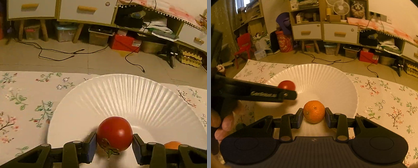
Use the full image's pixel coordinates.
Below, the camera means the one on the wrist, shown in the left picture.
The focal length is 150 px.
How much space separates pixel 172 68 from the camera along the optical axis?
1.107 meters

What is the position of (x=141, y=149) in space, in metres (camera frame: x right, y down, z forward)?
(0.030, 0.051, 0.103)

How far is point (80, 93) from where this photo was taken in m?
0.188

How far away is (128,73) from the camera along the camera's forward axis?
36.13 inches

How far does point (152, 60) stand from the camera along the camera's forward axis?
3.653 ft

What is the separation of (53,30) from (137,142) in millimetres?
1123

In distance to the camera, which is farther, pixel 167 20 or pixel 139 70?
pixel 167 20

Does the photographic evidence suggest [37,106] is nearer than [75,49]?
Yes

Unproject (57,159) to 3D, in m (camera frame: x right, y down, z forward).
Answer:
(-0.032, 0.050, 0.087)

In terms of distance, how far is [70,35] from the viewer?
3.444 feet

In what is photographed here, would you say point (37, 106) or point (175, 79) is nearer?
point (37, 106)

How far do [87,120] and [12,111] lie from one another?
0.116 meters

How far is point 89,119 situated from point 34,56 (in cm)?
85.0

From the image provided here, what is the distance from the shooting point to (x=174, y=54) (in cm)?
110.1

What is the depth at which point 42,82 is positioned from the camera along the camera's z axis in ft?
0.775

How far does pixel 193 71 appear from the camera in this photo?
3.911 ft

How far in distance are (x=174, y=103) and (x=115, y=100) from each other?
96 millimetres

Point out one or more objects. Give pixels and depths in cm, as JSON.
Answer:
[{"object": "tomato", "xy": [114, 133], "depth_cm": 13.1}, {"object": "ribbed white plate", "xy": [128, 94], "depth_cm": 22.0}]
